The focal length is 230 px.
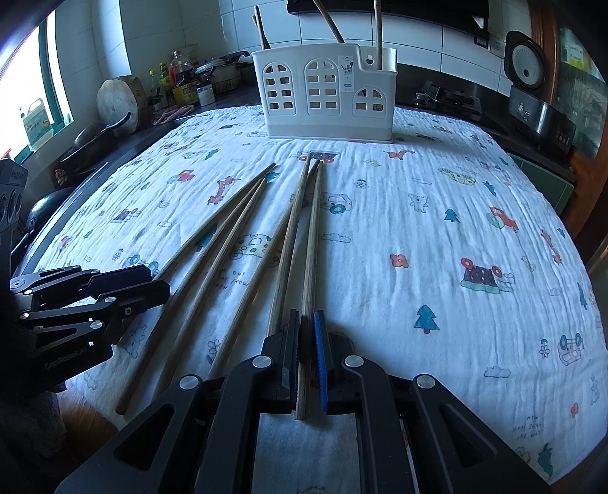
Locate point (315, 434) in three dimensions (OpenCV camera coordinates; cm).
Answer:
(0.6, 8.4, 8.9)

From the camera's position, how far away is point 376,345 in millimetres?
117

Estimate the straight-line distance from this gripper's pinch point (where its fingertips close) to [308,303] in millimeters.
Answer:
12

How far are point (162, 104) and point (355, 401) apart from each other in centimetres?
112.1

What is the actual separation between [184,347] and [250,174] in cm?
19.4

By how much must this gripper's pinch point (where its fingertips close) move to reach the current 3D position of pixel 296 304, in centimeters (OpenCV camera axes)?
(-0.5, -1.0, 0.8)

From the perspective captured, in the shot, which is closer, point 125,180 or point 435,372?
point 435,372

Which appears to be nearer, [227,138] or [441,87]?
[227,138]

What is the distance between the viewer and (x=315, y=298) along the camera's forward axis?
14.0cm

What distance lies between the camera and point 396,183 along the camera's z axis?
213 millimetres

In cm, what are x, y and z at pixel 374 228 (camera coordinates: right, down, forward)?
(5.5, -2.3, 17.3)

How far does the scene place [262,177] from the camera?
234 mm

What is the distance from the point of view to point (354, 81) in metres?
0.227

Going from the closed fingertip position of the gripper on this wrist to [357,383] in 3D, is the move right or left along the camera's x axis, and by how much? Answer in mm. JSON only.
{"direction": "right", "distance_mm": 17}

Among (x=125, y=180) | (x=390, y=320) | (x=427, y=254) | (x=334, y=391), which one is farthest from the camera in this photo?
(x=125, y=180)

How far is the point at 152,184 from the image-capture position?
0.271 m

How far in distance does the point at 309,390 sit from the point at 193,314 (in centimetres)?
8.5

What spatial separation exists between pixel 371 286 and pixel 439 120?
48.5cm

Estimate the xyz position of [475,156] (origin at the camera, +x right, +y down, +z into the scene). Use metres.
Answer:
(0.274, -0.162, 0.270)

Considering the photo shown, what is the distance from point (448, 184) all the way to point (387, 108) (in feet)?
0.431

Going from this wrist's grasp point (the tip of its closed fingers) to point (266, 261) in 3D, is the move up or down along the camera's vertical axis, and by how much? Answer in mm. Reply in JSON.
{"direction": "up", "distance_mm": 35}

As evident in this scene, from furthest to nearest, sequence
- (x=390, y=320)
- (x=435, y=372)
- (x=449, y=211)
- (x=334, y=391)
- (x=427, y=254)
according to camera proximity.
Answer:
(x=449, y=211), (x=427, y=254), (x=390, y=320), (x=435, y=372), (x=334, y=391)

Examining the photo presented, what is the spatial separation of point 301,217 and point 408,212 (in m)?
0.092

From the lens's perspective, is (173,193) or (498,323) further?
(173,193)

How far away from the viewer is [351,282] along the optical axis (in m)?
0.145

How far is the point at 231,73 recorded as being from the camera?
78.7 cm

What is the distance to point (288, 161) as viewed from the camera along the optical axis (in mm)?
255
